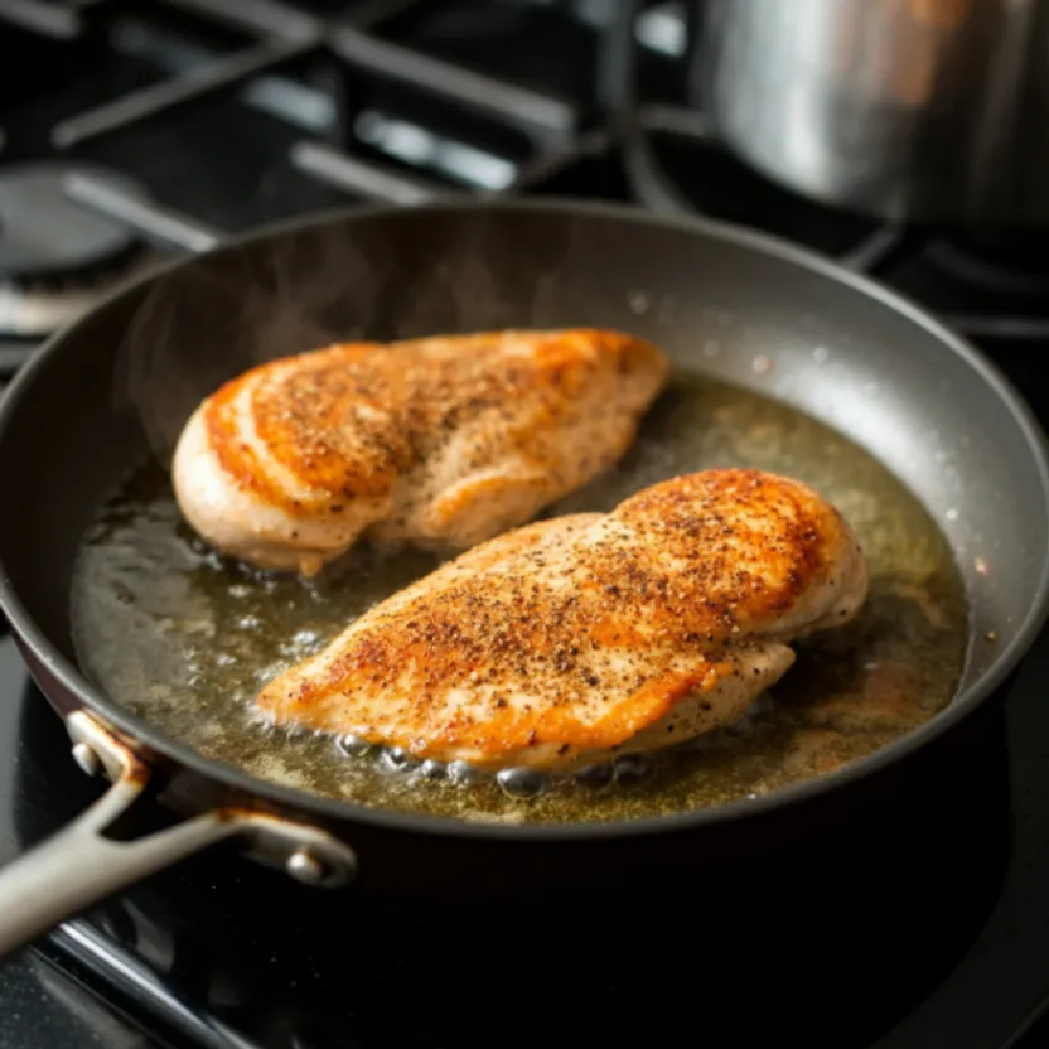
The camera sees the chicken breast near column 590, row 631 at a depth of 23.3 inches.
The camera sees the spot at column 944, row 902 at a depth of 22.3 inches.
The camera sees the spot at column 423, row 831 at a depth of 19.7 inches.
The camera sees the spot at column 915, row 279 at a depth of 32.4 inches.
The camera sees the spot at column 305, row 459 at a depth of 25.2 inches.
